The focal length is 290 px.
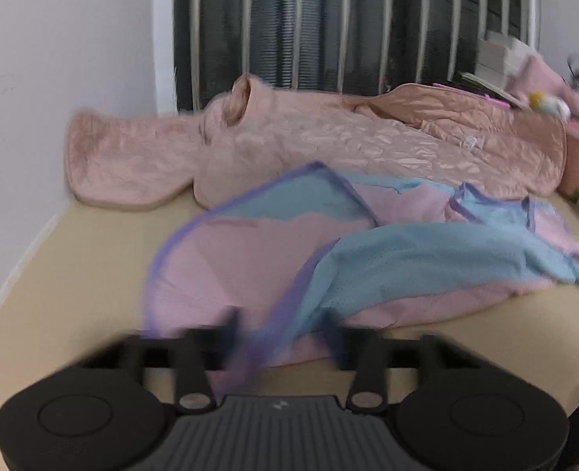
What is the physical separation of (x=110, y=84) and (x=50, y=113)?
0.214 meters

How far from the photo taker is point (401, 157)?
1.402 feet

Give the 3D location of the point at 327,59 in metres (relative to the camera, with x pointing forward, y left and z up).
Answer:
(0.739, -0.113, 0.509)

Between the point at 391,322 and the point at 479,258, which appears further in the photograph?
the point at 479,258

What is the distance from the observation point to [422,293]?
0.598 ft

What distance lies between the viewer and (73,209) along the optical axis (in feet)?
0.929

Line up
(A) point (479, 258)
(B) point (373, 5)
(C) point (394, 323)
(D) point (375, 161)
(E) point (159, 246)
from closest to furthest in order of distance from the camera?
(C) point (394, 323), (A) point (479, 258), (E) point (159, 246), (D) point (375, 161), (B) point (373, 5)

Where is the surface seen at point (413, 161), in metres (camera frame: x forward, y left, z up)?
(0.422, -0.193, 0.116)

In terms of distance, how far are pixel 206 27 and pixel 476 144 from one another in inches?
30.12

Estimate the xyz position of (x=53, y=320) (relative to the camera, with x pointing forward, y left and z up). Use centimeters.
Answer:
(15.2, 16.6, -5.9)

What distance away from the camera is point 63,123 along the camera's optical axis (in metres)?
0.272

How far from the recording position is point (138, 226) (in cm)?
25.5

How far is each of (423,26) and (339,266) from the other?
0.895m

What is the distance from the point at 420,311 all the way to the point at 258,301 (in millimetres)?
106

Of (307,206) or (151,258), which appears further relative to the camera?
(307,206)

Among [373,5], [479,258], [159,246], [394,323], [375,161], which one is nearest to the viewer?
[394,323]

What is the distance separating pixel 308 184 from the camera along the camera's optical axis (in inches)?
11.93

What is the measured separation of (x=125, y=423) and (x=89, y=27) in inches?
19.99

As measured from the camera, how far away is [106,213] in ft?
0.902

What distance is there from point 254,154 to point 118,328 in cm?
28.9

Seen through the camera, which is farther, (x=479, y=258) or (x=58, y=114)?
(x=58, y=114)

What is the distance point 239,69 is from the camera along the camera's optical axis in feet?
2.260

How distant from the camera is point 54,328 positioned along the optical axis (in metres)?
0.147
